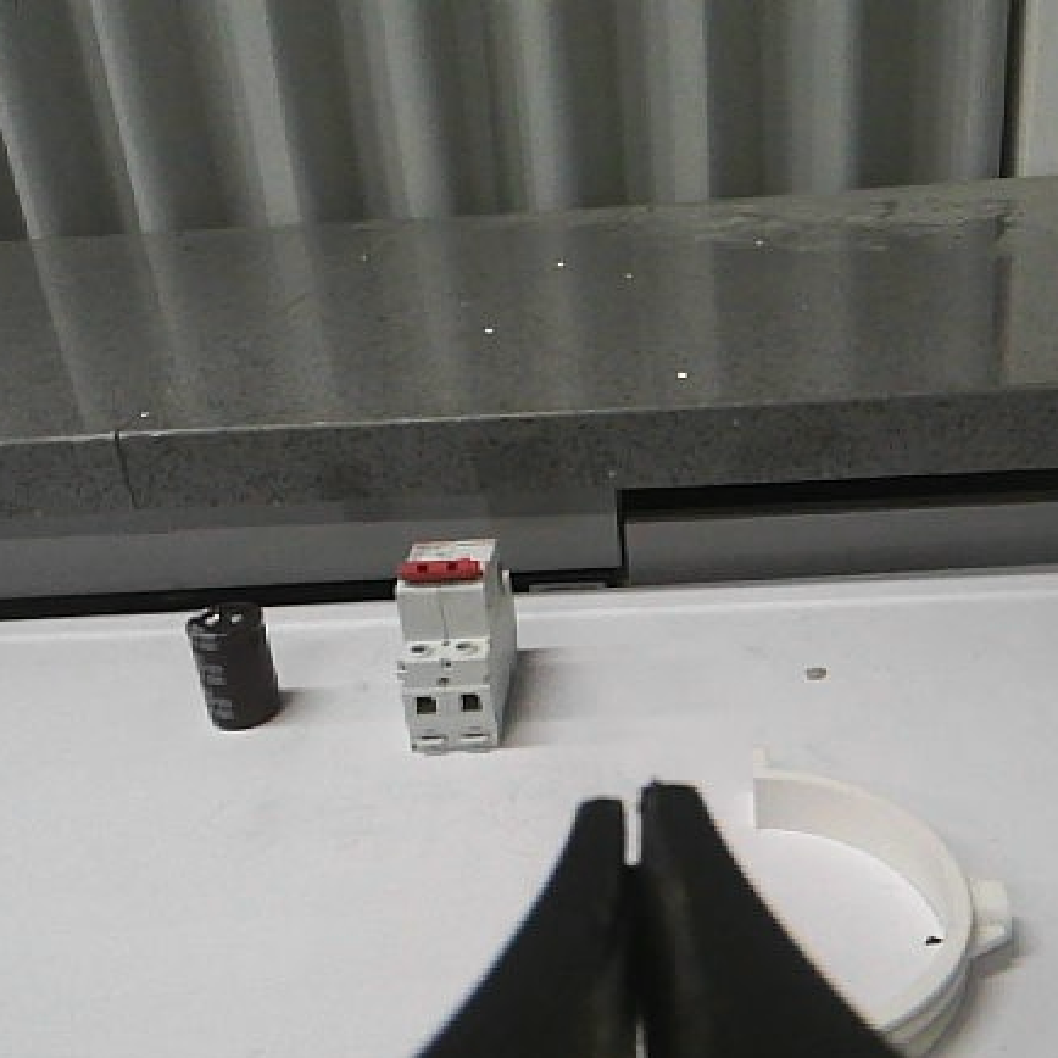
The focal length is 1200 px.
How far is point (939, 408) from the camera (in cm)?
53.8
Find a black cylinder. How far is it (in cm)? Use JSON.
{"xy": [227, 635], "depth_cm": 48.7}
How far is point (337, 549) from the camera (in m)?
0.59
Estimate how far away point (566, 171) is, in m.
1.08
